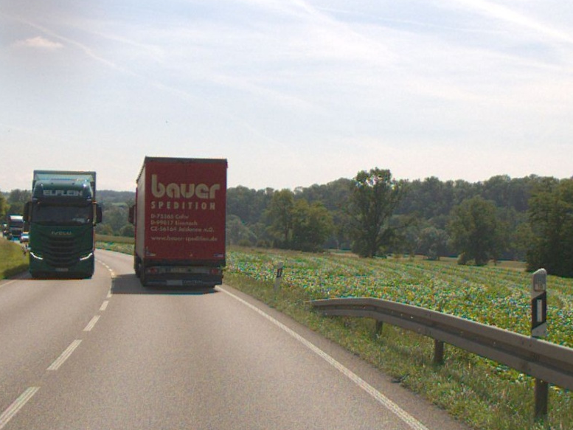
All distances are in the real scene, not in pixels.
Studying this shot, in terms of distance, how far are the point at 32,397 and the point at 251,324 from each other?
10490 millimetres

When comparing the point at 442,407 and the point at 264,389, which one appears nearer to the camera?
the point at 442,407

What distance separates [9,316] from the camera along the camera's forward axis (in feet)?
76.9

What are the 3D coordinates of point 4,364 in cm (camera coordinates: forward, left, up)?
(1440, 344, -174)

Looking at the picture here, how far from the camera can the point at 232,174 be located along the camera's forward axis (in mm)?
36127

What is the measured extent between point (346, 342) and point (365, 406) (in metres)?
6.58

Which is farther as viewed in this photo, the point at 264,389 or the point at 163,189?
the point at 163,189

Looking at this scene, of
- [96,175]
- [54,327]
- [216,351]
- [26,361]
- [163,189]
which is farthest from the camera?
[96,175]

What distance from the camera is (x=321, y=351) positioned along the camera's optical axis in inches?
657

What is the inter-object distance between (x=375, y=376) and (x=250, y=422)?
12.3ft

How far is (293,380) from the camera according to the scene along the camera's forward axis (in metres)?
13.1

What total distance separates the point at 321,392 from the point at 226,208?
23903mm

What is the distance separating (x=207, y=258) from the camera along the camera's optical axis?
36.0m

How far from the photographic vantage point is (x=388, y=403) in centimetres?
1129

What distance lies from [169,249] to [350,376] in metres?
22.7

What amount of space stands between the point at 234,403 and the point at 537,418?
309 centimetres

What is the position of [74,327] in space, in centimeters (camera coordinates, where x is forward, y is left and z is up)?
(2079, 374, -189)

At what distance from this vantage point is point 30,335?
61.6 feet

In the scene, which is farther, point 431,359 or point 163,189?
point 163,189

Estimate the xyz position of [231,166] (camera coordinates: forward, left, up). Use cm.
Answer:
(3608, 166, 140)

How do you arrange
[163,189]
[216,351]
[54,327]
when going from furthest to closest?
[163,189]
[54,327]
[216,351]

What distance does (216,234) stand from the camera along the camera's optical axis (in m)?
36.0

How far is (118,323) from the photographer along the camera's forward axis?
71.5 ft
